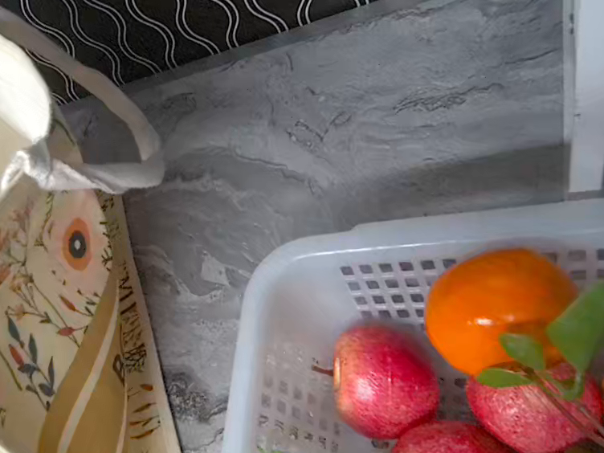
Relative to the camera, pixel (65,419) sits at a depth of 11.9in.
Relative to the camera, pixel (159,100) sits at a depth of 23.2in.
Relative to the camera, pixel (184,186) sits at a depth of 20.4in.
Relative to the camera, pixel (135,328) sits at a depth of 18.3in.
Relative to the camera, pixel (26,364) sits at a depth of 10.7in.
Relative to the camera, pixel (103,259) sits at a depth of 14.9in.
